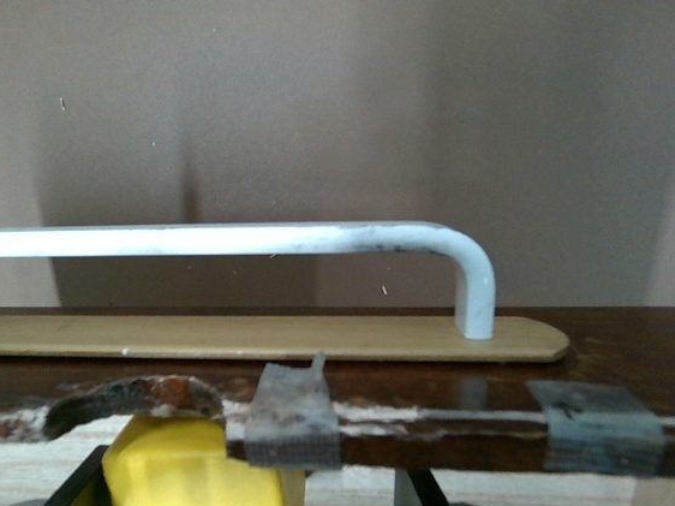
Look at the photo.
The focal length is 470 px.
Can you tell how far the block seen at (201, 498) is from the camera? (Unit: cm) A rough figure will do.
13 cm
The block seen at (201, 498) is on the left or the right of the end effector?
left
